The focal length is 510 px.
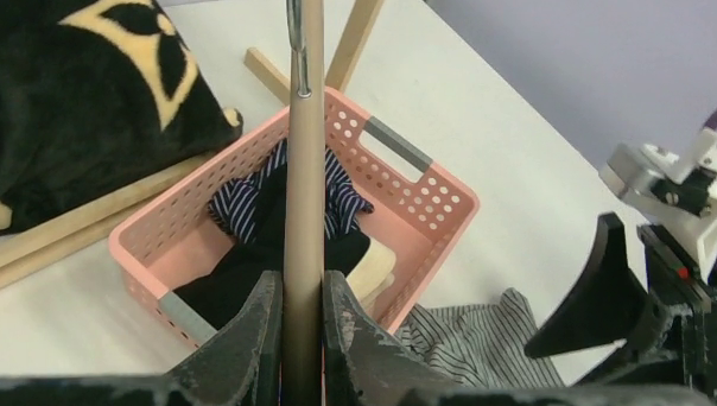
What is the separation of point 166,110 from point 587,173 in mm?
609

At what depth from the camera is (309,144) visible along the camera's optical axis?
147mm

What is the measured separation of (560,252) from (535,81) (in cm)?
35.2

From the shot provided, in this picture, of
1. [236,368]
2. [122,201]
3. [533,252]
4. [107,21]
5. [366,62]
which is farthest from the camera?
[366,62]

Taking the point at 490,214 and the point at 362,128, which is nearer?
the point at 362,128

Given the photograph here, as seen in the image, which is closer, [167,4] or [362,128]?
[362,128]

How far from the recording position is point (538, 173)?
0.729 m

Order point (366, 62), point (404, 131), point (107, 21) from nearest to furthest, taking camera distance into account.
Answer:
point (107, 21), point (404, 131), point (366, 62)

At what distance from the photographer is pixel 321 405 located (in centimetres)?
11.8

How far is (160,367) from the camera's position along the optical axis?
1.299 feet

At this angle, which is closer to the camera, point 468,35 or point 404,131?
point 404,131

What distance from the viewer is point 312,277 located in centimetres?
13.1

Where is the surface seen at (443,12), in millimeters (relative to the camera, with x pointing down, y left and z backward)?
(-350, -153, -969)

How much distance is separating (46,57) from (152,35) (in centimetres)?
7.8

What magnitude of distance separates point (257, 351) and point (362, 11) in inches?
18.20

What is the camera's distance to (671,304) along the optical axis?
0.279 meters

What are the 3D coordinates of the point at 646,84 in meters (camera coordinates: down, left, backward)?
(-0.166, -0.403, -0.762)

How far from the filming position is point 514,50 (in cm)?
89.1

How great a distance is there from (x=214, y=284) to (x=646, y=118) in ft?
2.206

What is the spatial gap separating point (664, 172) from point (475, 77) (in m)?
0.569

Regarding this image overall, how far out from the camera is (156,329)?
1.353ft

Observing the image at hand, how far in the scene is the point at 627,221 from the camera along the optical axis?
72.5 centimetres

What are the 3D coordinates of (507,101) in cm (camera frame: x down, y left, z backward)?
(-15.5, -22.5, -81.2)
